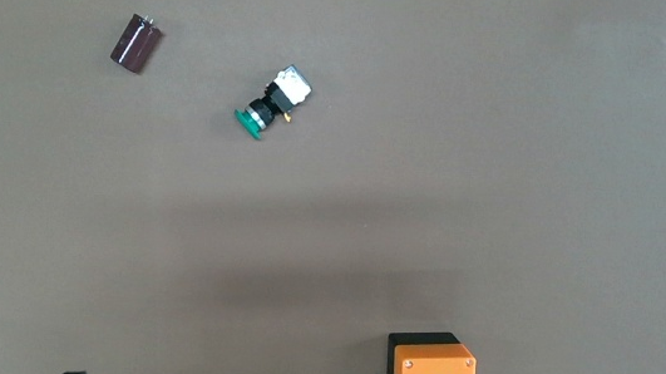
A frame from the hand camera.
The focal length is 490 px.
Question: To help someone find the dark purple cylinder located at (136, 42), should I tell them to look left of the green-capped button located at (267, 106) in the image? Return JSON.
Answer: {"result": "yes"}

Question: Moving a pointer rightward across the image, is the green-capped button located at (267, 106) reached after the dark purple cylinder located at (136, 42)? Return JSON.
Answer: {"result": "yes"}

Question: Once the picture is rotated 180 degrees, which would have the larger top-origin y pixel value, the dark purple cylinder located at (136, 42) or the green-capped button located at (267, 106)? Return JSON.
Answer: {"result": "the dark purple cylinder"}

